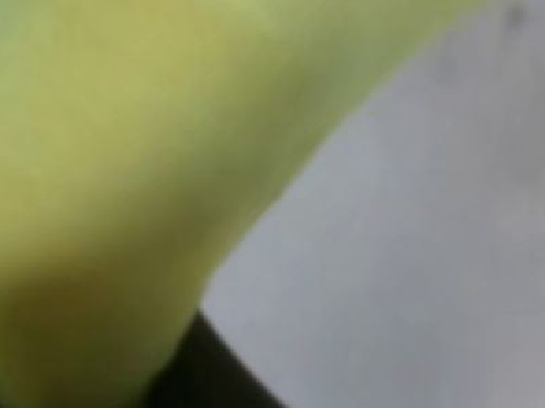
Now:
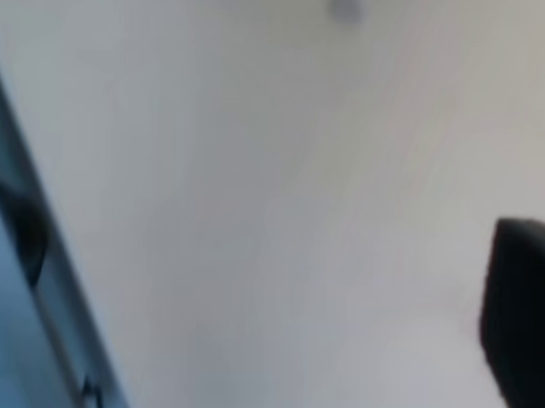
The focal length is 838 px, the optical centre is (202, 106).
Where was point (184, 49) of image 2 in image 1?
[363, 224]
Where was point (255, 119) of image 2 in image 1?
[419, 352]
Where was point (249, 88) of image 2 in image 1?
[428, 310]
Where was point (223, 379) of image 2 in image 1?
out of view
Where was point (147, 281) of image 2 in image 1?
out of view
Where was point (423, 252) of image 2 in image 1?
out of view
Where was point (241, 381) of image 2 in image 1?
out of view
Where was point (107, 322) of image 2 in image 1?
out of view
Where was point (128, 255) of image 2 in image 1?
out of view
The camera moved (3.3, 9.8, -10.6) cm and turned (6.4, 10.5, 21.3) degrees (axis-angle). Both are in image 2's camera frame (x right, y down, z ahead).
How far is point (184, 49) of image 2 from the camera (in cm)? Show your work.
Same point in image 1: (363, 224)
Lens distortion: small
Without the rotation = (363, 224) rotated by (-6.4, -10.5, -21.3) degrees = (261, 277)
Parallax in y = 277 - 49 = 228 px
Pixels from centre = 277 - 106 = 171 px
Depth = (focal length * move down - pixels from centre * move ahead) / parallax = (838 * 9.8 - 171 * (-10.6)) / 228 = (8212.4 - (-1812.6)) / 228 = 10025 / 228 = 44.0 cm
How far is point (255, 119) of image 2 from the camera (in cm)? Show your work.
Same point in image 1: (419, 352)
Lens distortion: small
Without the rotation = (419, 352) rotated by (-6.4, -10.5, -21.3) degrees = (359, 375)
Parallax in y = 375 - 119 = 256 px
Pixels from centre = 375 - 106 = 269 px
Depth = (focal length * move down - pixels from centre * move ahead) / parallax = (838 * 9.8 - 269 * (-10.6)) / 256 = (8212.4 - (-2851.4)) / 256 = 11063.8 / 256 = 43.2 cm
